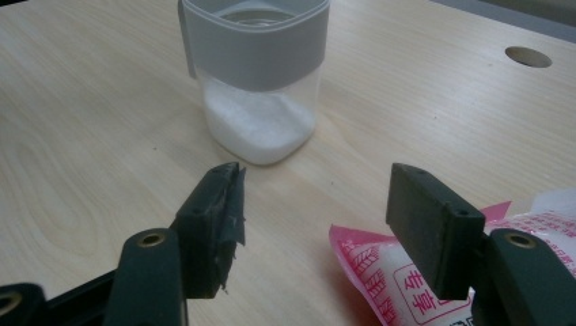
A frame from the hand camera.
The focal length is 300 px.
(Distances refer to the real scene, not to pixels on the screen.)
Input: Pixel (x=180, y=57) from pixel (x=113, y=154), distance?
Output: 14.5 cm
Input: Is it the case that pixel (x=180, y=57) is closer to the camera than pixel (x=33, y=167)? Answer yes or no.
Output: No
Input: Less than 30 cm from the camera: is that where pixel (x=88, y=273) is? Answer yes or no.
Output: Yes
